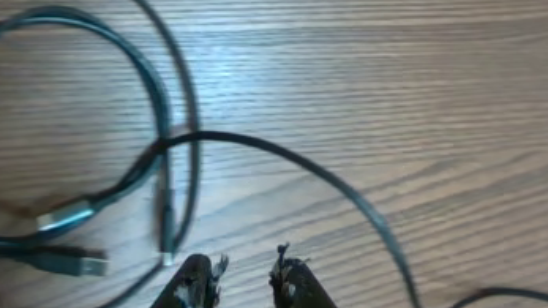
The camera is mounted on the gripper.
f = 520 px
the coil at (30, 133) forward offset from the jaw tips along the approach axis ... 7in
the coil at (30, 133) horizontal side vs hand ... left
